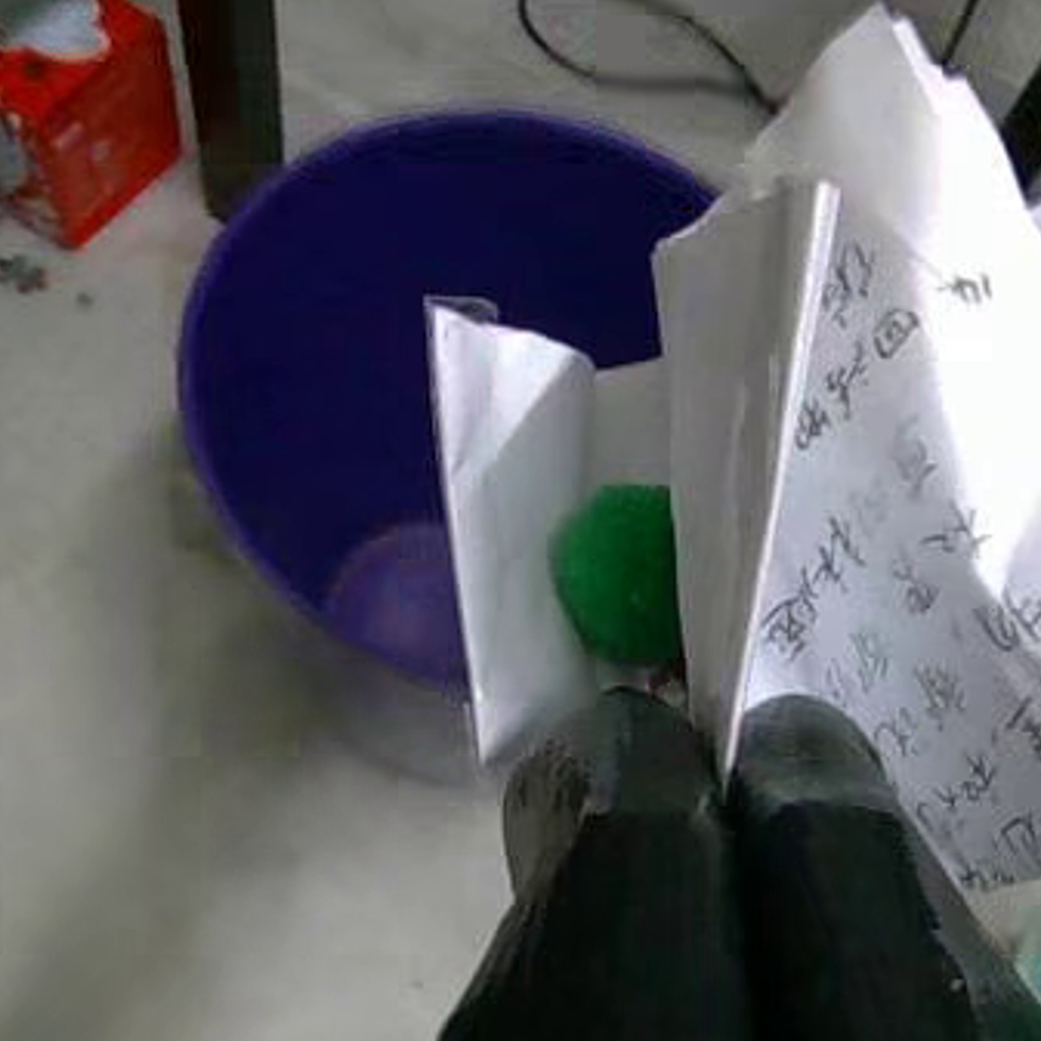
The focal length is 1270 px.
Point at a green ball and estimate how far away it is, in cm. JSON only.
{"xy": [613, 551], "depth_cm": 11.8}
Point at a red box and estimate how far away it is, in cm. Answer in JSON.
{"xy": [29, 66], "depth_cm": 75.8}
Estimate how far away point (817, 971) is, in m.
0.064
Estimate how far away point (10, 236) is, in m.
0.847
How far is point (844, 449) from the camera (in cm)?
10.8
